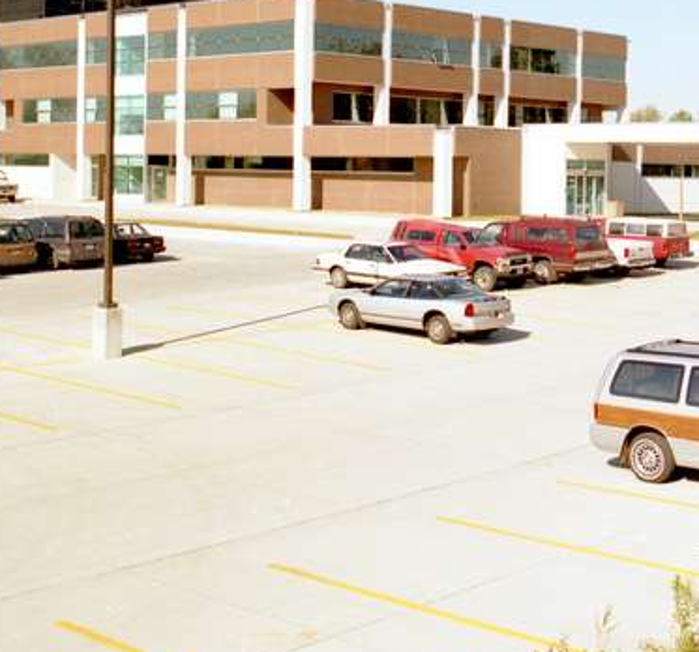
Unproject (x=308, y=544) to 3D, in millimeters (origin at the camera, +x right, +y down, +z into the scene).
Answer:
(-446, 2254, 13339)

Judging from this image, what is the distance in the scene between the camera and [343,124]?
235ft

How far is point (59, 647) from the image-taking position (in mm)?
10365

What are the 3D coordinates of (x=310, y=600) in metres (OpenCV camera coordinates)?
(-0.37, 2.46, 11.61)

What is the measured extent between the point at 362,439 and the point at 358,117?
59.5m

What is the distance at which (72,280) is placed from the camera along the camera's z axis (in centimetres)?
3838

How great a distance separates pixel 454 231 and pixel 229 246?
15481 mm

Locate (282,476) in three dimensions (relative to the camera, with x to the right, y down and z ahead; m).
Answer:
(-0.87, 1.91, 16.18)

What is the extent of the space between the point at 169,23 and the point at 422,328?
179 ft

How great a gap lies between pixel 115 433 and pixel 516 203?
5333 centimetres

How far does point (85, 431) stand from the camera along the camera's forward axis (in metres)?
18.6

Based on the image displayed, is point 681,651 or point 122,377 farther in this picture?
point 122,377

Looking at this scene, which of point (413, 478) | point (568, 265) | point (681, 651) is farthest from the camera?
point (568, 265)

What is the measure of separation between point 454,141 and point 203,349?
135 feet

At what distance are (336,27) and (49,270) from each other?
3549 centimetres

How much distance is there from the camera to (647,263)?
41.2 metres

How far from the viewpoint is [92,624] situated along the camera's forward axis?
1088 centimetres

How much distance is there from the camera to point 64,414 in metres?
19.7

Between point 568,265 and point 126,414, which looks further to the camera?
point 568,265

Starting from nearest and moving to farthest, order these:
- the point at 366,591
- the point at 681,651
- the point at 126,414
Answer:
the point at 681,651 < the point at 366,591 < the point at 126,414

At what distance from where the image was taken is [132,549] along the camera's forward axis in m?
13.0

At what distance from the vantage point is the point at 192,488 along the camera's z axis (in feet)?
50.9

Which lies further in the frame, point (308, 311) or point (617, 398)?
point (308, 311)
